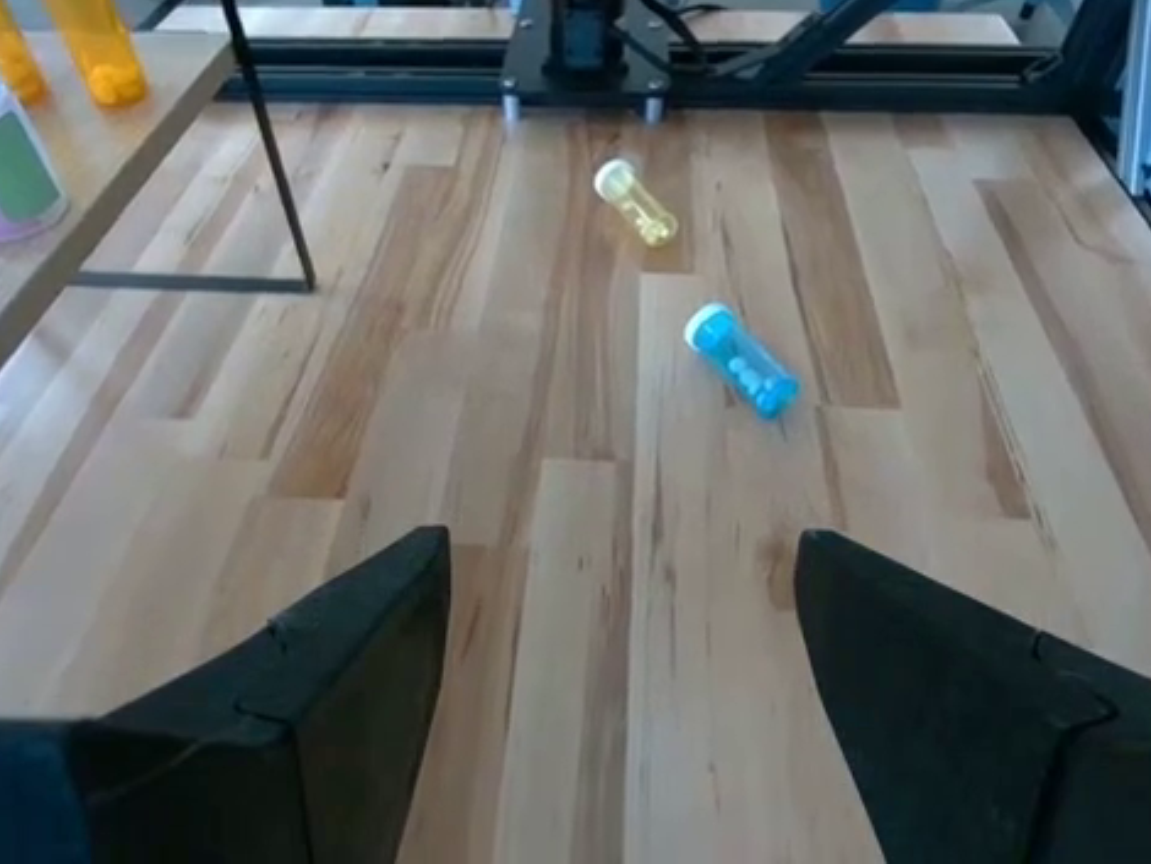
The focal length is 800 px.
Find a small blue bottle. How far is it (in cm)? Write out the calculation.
Location: (738, 353)
Edges: (695, 313), (787, 405)
Span in pixels = √((787 - 695)² + (405 - 313)²) = 130 px
Actual span ≈ 6.7 cm
Distance from the camera = focal length · actual span / span in pixels = 800 · 6.7 / 130 = 41.2 cm
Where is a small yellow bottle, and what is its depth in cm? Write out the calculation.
Location: (618, 182)
Edges: (601, 167), (672, 238)
Span in pixels = √((672 - 601)² + (238 - 167)²) = 100 px
Actual span ≈ 6.6 cm
Distance from the camera = focal length · actual span / span in pixels = 800 · 6.6 / 100 = 52.8 cm
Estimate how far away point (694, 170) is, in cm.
54.8
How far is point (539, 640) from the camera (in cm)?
32.1
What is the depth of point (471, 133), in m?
0.59
